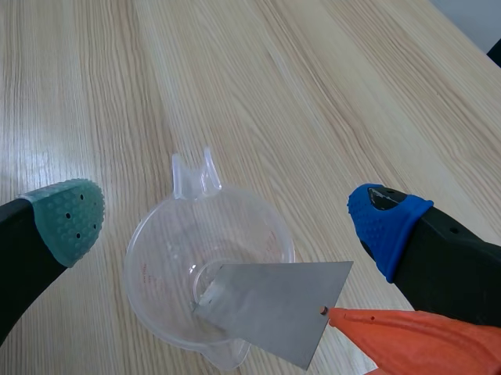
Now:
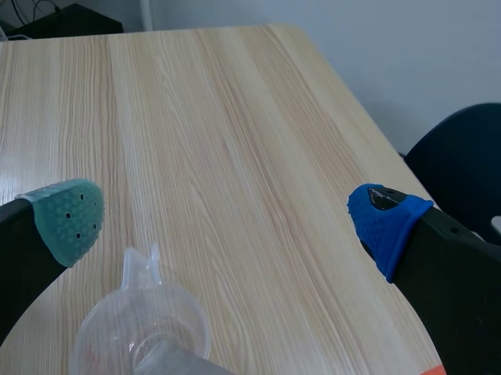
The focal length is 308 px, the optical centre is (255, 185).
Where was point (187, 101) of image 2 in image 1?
[218, 12]
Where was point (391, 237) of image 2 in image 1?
on the gripper
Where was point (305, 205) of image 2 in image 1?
[373, 113]
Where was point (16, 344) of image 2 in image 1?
[64, 275]
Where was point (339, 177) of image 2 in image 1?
[410, 80]
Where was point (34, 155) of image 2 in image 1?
[56, 82]
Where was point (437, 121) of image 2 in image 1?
out of view
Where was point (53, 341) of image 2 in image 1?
[102, 271]
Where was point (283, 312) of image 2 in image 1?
hidden
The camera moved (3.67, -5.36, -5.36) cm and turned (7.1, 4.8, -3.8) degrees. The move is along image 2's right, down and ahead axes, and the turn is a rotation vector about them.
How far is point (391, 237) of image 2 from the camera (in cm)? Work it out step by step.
Match in image 1: it moves with the camera, so can't triangulate
Estimated depth ~ 9.3 cm
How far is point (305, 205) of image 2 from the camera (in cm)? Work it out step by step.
Match in image 1: (373, 113)
Lens distortion: small
With the camera's turn undone = (373, 113) rotated by (-7.1, -4.8, 3.8) degrees = (345, 160)
Parallax in y = 160 - 205 = -45 px
Pixels from centre = 160 - 185 = -25 px
Depth = (focal length * move down - pixels from centre * move ahead) / parallax = (308 * (-5.36) - (-25) * (-5.36)) / (-45) = (-1650.88 - 134) / (-45) = -1784.88 / (-45) = 39.7 cm
